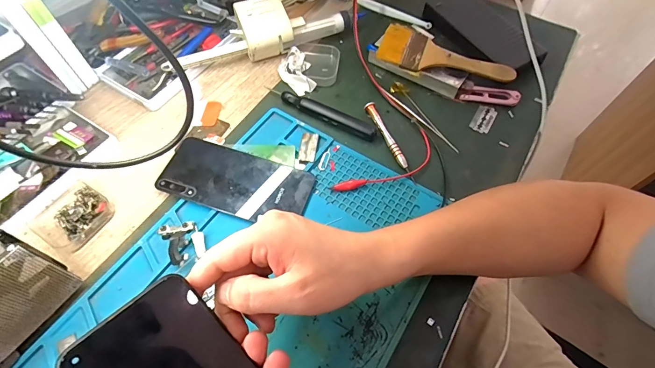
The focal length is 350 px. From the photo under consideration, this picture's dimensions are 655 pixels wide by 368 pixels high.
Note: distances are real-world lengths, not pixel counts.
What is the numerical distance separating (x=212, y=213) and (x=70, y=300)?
0.465 feet

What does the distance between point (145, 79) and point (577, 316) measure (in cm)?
119.1

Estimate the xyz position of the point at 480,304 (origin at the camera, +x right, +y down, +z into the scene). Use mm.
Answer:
(240, 189, 554)

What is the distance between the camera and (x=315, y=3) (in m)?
0.537

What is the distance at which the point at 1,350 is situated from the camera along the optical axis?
10.96 inches

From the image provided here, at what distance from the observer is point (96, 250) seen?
343mm

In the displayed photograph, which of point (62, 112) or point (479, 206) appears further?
point (62, 112)

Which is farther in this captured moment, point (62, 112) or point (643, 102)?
point (643, 102)

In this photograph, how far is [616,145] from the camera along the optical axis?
3.615 feet

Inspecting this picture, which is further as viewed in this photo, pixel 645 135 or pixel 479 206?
pixel 645 135

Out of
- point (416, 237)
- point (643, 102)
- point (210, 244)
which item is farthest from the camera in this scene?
point (643, 102)

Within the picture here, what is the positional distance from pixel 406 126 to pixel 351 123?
0.067 m

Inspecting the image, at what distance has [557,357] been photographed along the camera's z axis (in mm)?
506

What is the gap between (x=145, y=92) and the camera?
17.28 inches

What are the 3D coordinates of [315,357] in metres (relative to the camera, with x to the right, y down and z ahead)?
(-0.010, 0.144, 0.291)

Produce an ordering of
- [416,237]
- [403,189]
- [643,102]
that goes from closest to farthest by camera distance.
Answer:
[416,237], [403,189], [643,102]

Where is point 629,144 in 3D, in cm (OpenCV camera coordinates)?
(88.2, -11.7, 103.0)

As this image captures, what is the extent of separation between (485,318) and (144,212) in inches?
19.41

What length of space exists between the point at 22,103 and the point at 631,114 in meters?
1.288

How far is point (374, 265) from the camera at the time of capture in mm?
243

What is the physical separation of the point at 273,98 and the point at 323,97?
0.063 m

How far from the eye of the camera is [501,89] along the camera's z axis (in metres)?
0.429

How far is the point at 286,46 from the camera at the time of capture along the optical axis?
0.460m
